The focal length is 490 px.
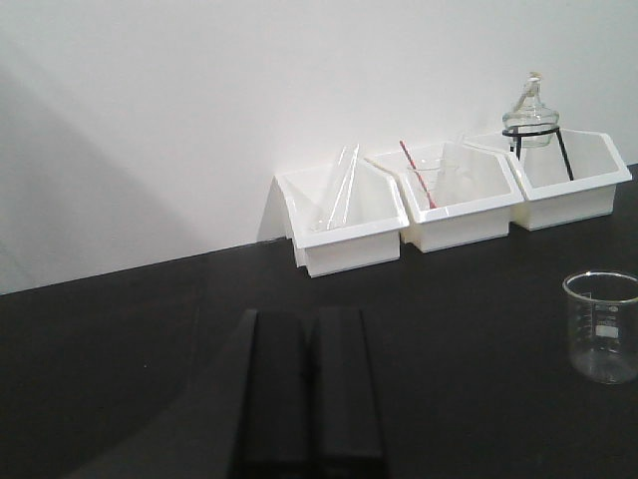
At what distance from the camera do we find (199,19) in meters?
0.750

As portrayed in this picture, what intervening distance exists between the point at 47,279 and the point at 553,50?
37.20 inches

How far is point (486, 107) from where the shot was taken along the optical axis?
34.18 inches

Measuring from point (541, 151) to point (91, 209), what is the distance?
72.9cm

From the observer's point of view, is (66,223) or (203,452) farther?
(66,223)

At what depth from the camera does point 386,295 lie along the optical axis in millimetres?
579

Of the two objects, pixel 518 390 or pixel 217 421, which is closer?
pixel 217 421

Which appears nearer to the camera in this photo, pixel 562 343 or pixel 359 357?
pixel 359 357

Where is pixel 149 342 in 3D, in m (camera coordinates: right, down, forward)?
(-0.183, 0.144, 0.570)

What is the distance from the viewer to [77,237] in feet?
2.642

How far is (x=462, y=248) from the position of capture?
67.6 centimetres

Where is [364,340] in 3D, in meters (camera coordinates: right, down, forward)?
(0.011, 0.025, 0.100)

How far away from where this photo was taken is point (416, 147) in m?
0.859

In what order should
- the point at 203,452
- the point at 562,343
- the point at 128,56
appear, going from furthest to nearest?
1. the point at 128,56
2. the point at 562,343
3. the point at 203,452

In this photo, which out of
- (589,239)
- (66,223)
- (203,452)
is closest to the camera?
(203,452)

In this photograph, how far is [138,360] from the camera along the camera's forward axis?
1.758 ft

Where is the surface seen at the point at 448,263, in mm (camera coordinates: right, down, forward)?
(180, 60, 637)

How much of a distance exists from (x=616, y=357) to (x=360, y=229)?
1.061ft

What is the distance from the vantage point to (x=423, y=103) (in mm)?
844

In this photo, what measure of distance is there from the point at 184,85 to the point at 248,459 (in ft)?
2.494

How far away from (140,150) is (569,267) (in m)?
0.629

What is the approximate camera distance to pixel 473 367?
1.404ft

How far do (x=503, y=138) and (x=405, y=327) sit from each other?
0.480 meters
